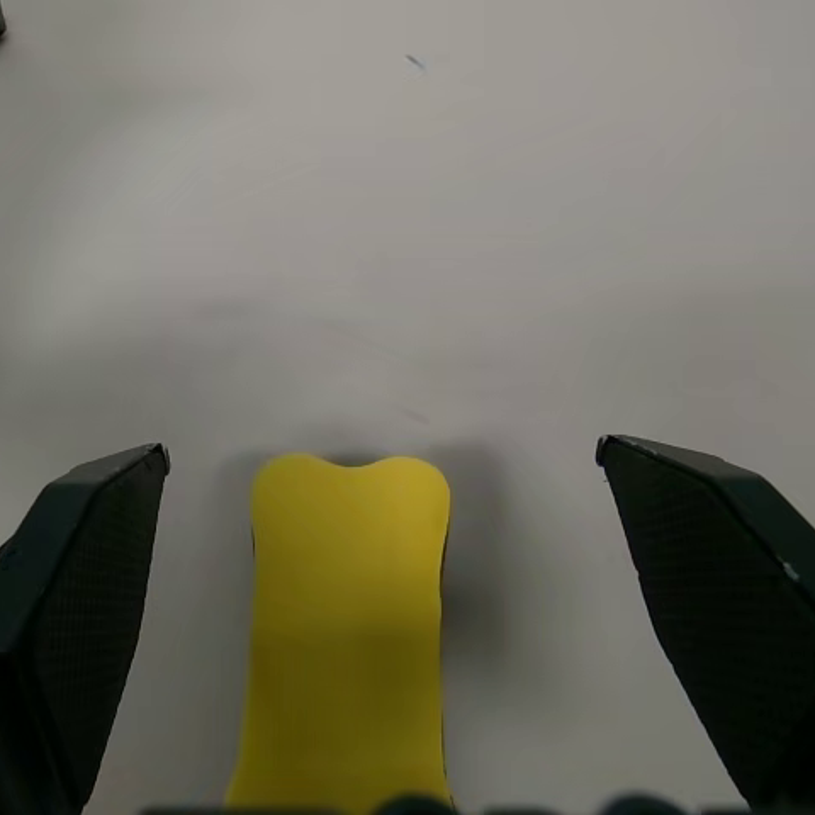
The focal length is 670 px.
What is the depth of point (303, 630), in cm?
10.6
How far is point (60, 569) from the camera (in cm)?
6.6
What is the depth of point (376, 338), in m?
0.145
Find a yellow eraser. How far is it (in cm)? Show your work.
Pixel: (347, 620)
Edges: (249, 633), (439, 636)
Apparent size = sqrt((439 - 249)^2 + (636 - 633)^2) = 190 px
Physical size ≈ 3.0 cm
Distance from the camera = focal length * physical size / apparent size = 670 * 3.0 / 190 = 10.6 cm
